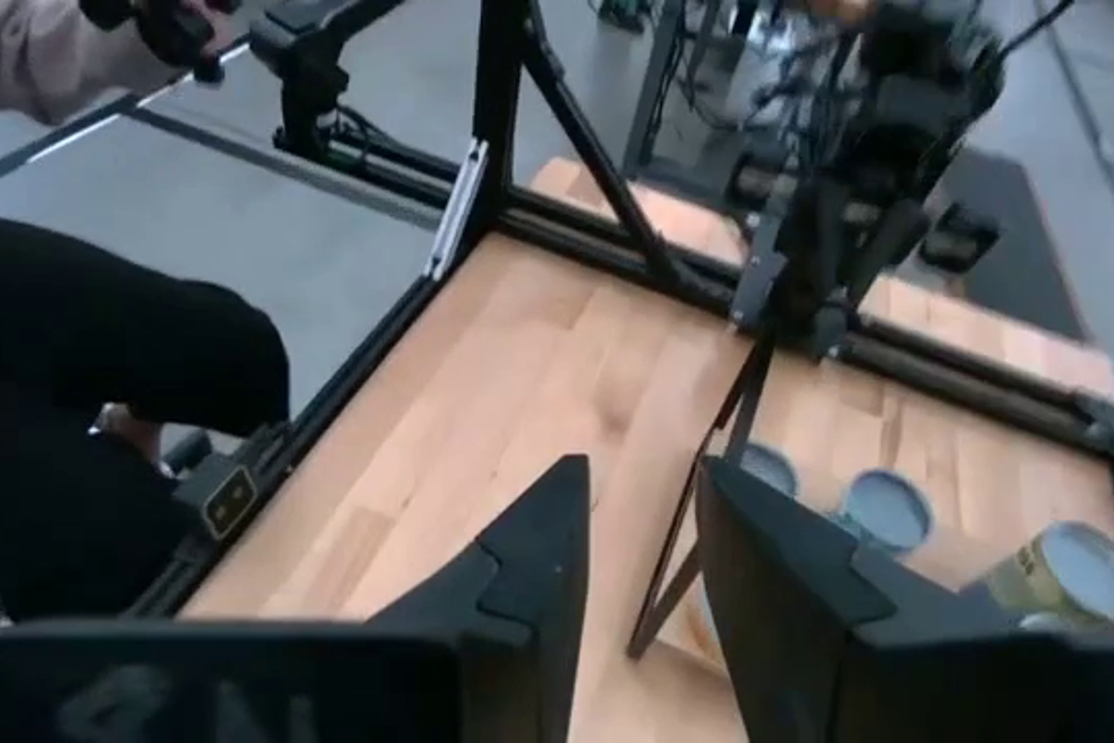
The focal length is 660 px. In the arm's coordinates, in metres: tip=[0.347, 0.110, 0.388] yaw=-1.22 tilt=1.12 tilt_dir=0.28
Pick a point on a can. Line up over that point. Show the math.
Can: pixel (1071, 576)
Spot straight below the gripper: below the picture
Gap right in the picture ≈ 0.346 m
Gap up in the picture ≈ 0.131 m
Picture right, in the arm's axes = (cos(yaw), sin(yaw)) = (cos(-1.22), sin(-1.22)) = (0.344, -0.939)
Picture up, in the arm's axes = (-sin(yaw), cos(yaw)) = (0.939, 0.344)
Move = gap right × picture right + gap up × picture up = 0.346 × (0.344, -0.939) + 0.131 × (0.939, 0.344) = (0.242, -0.280) m
Goal = tip + move = (0.347, 0.110) + (0.242, -0.280) = (0.589, -0.170) m
Length of the move = √(0.242² + (-0.280)²) = 0.370 m
Lined up before the move (within 0.02 m)? 0.370 ≥ 0.02, so no
